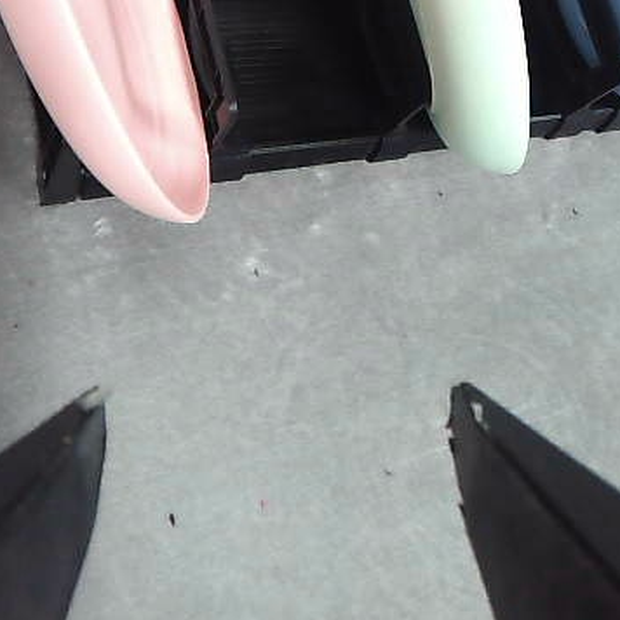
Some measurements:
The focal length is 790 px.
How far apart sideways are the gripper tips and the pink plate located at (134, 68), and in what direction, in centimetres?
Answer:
Left by 6.9cm.
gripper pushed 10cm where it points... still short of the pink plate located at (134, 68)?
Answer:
Yes.
